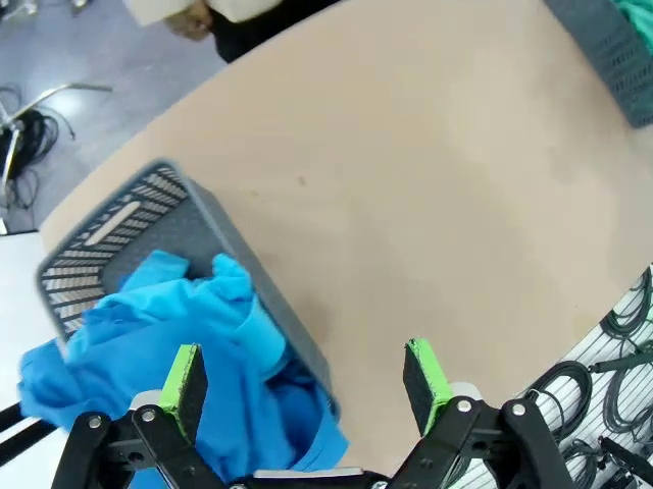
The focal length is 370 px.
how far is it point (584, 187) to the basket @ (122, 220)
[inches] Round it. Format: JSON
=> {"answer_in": 23}
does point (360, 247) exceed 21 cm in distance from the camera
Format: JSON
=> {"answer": true}
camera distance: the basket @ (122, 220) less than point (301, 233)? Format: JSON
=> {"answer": true}
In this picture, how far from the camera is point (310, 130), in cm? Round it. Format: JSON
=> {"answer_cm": 43}
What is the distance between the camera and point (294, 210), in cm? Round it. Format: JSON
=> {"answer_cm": 44}
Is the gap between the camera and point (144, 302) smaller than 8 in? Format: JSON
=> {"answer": false}
